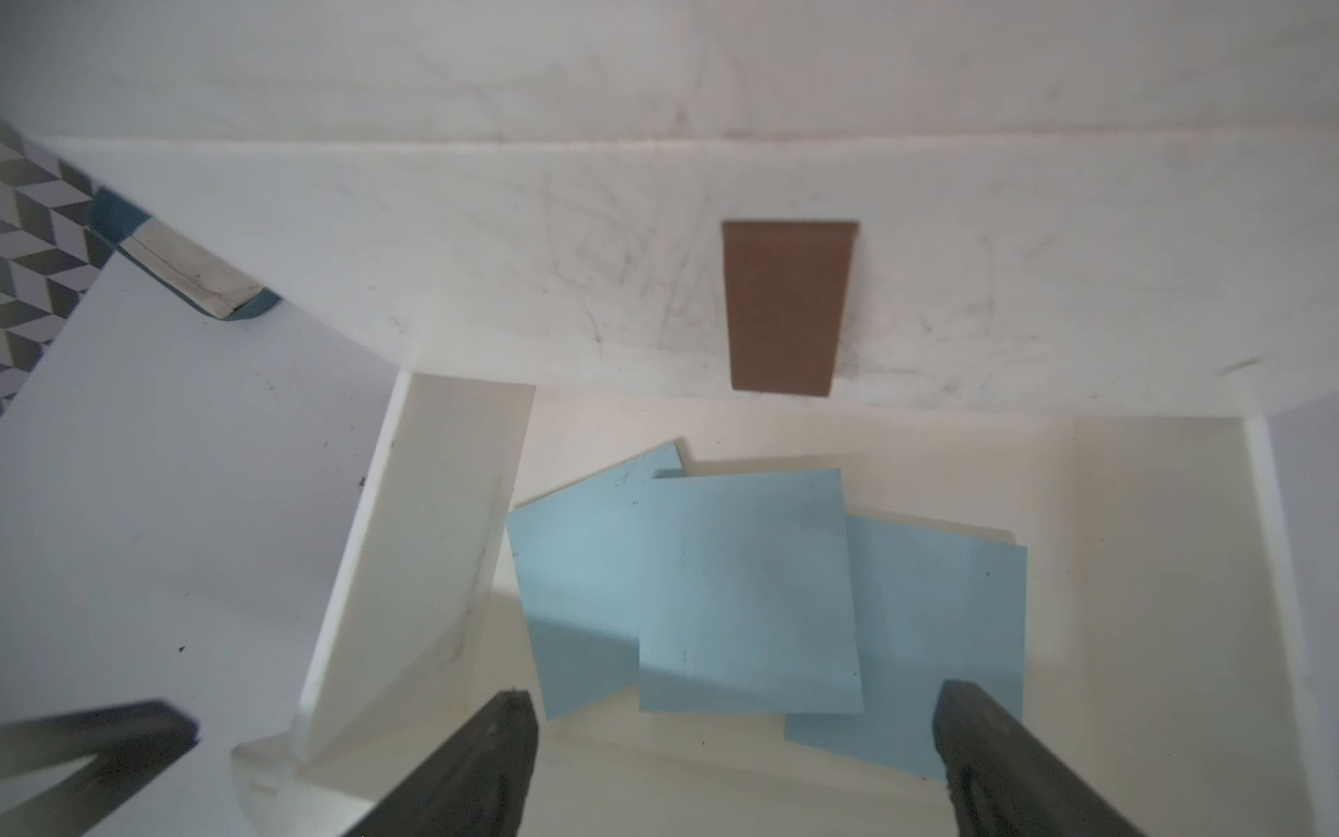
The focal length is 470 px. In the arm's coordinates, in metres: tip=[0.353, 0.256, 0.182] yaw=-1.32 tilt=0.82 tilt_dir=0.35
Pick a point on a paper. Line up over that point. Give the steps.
Paper: pixel (574, 536)
Spot straight below the gripper: (730, 666)
Error right in the picture ~ -0.066 m
Error up in the picture ~ 0.044 m
Picture right, in the arm's axes = (cos(yaw), sin(yaw)) = (cos(-1.32), sin(-1.32)) = (0.248, -0.969)
Picture up, in the arm's axes = (-sin(yaw), cos(yaw)) = (0.969, 0.248)
Move = error right * picture right + error up * picture up = -0.066 * (0.248, -0.969) + 0.044 * (0.969, 0.248) = (0.026, 0.075) m
Target = tip + move = (0.353, 0.256) + (0.026, 0.075) = (0.379, 0.331) m
Distance to move = sqrt(0.026**2 + 0.075**2) = 0.079 m
Lined up to begin with (within 0.02 m)? 0.079 >= 0.02, so no
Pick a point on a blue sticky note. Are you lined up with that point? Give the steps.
Blue sticky note: pixel (746, 568)
Spot straight below the gripper: (730, 666)
Error right in the picture ~ 0.007 m
Error up in the picture ~ 0.030 m
Picture right, in the arm's axes = (cos(yaw), sin(yaw)) = (cos(-1.32), sin(-1.32)) = (0.248, -0.969)
Picture up, in the arm's axes = (-sin(yaw), cos(yaw)) = (0.969, 0.248)
Move = error right * picture right + error up * picture up = 0.007 * (0.248, -0.969) + 0.030 * (0.969, 0.248) = (0.031, 0.001) m
Target = tip + move = (0.353, 0.256) + (0.031, 0.001) = (0.384, 0.257) m
Distance to move = sqrt(0.031**2 + 0.001**2) = 0.031 m
Lined up (within 0.02 m)? 0.031 >= 0.02, so no
